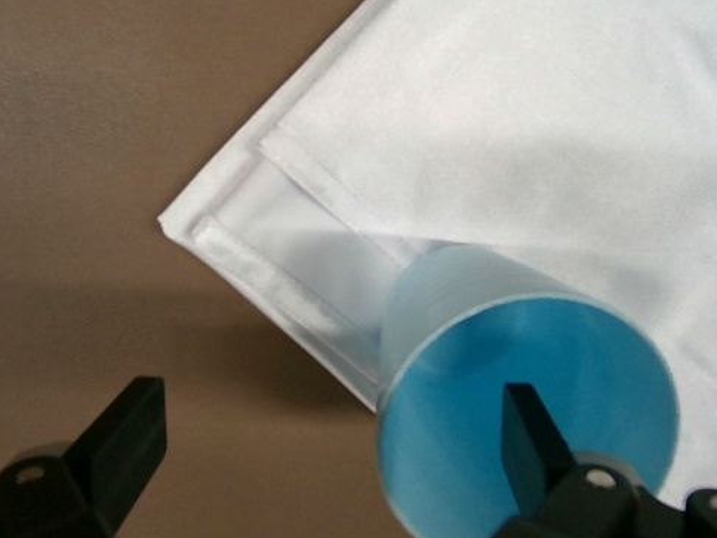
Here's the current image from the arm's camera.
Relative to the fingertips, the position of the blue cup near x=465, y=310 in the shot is higher.
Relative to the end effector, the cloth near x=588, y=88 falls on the right.
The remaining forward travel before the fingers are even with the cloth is 2.5 in.
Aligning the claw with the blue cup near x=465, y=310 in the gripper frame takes 1.4 in right and 1.2 in up.
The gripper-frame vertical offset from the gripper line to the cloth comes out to 3.8 in up.
